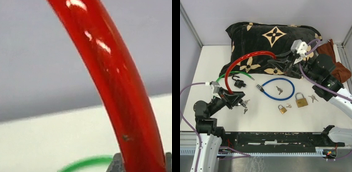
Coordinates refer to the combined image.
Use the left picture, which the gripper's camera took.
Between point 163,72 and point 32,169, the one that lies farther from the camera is point 163,72.
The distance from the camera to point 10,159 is 74 centimetres.
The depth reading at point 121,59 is 10 centimetres.
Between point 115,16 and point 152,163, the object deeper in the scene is point 115,16.
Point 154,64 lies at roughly 90 centimetres from the camera.
